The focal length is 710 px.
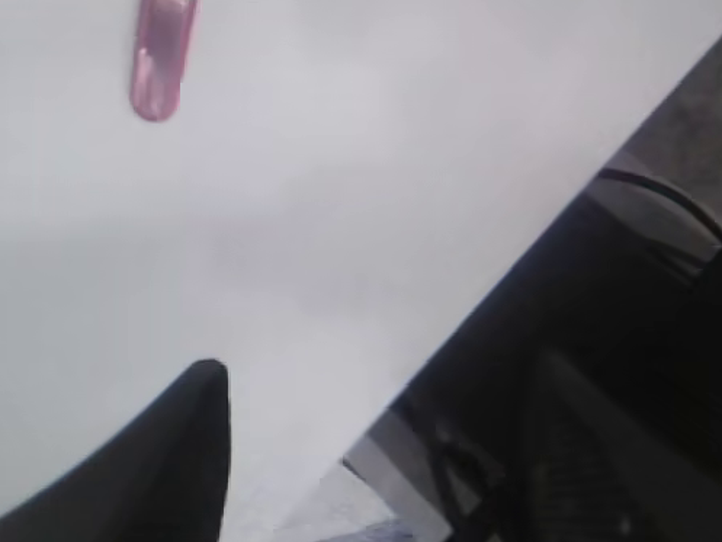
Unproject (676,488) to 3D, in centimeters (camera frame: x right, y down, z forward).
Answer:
(3.5, 2.4, 8.1)

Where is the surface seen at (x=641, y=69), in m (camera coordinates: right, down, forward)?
(0.107, -0.077, 0.270)

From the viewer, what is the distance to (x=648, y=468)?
8.5 centimetres

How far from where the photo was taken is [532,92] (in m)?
0.261

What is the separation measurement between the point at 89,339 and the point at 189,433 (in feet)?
0.536

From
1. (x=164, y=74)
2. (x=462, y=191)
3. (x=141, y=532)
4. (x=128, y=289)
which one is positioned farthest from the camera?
(x=462, y=191)

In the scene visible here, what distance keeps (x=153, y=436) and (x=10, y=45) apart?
168 millimetres

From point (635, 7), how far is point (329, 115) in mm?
123

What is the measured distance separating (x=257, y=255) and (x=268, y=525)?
0.357 ft

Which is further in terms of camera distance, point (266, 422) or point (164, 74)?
point (266, 422)

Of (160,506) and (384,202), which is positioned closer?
(160,506)

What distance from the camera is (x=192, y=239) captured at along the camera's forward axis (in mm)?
244

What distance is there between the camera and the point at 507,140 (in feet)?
0.865

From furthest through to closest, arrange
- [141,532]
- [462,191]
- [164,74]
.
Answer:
[462,191] → [164,74] → [141,532]

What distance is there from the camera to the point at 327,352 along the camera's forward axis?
27.0cm

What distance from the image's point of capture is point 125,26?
0.219 m

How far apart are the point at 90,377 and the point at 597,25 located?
22.0cm

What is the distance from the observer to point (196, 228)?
9.57 inches

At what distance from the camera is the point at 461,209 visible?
0.267 meters

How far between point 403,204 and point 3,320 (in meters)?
0.139

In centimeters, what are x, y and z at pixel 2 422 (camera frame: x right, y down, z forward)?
(-12.0, 5.0, 24.6)

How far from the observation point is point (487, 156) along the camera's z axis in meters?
0.263

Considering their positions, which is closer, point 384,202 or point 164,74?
point 164,74
